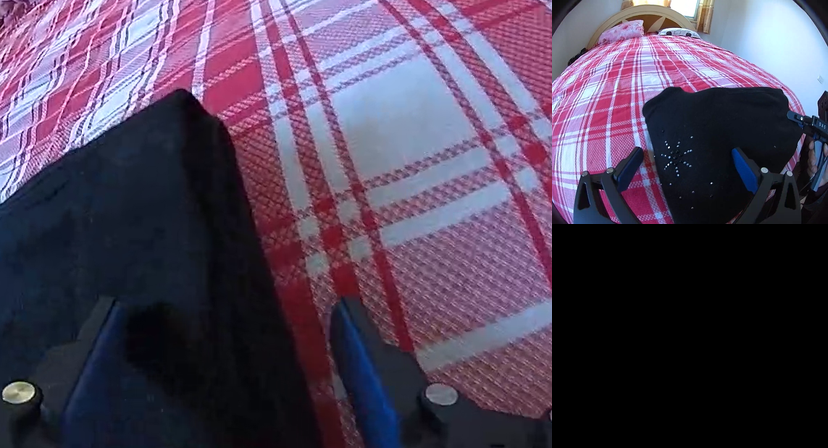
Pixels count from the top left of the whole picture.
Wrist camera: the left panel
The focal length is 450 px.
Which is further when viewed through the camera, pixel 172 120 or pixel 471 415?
pixel 172 120

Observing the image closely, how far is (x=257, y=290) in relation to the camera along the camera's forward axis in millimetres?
126

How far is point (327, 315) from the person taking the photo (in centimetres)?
13.3

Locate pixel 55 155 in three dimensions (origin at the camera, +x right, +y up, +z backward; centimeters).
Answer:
(-17.4, 5.2, -31.9)

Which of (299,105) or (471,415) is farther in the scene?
(299,105)

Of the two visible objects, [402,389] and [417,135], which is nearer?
[402,389]

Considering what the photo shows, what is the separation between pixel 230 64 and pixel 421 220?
14.8 centimetres

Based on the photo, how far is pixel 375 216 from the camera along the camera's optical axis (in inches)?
5.48

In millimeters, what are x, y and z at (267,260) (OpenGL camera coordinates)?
(-3, -12, -148)

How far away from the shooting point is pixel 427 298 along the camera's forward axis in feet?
0.40

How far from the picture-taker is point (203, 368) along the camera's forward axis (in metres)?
0.11

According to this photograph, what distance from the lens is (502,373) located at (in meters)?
0.10

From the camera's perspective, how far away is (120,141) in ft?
0.49

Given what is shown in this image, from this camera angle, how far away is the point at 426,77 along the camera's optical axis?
15.5 centimetres

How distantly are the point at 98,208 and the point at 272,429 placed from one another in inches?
3.59

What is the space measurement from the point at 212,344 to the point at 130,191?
60mm

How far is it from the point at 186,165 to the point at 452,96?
0.10 m
